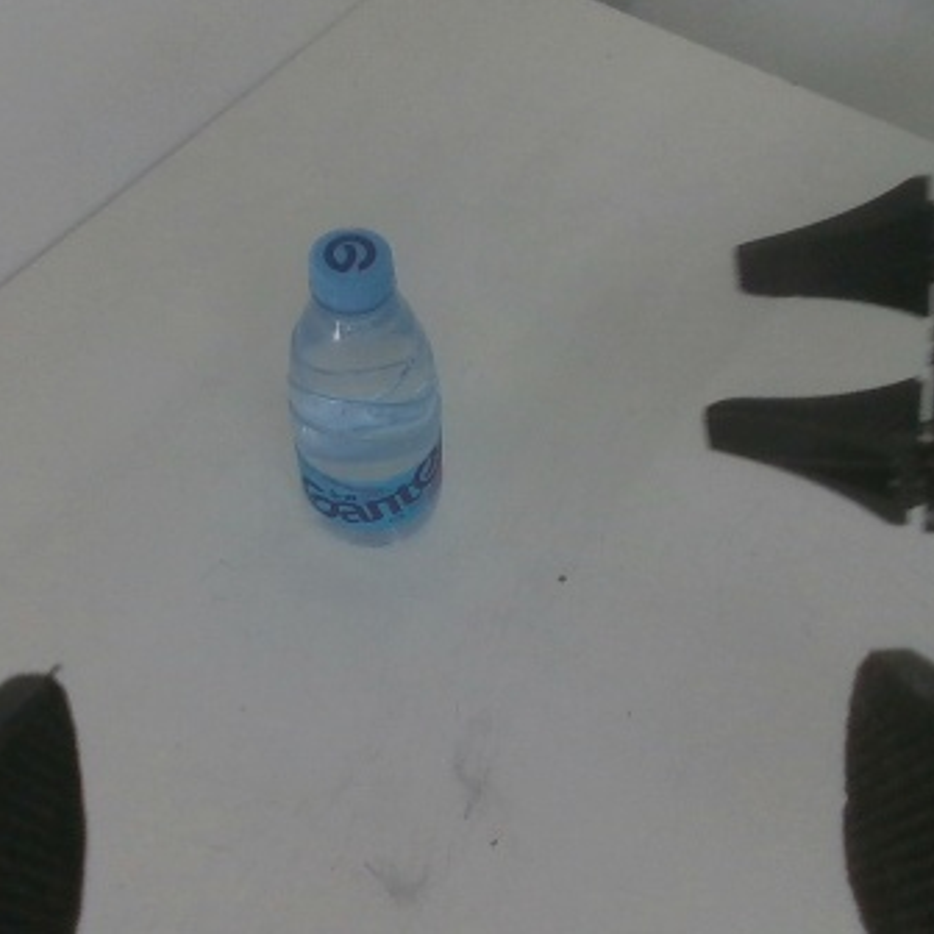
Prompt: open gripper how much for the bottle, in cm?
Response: About 6.3 centimetres across.

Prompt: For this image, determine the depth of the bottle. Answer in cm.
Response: Roughly 48.5 centimetres.

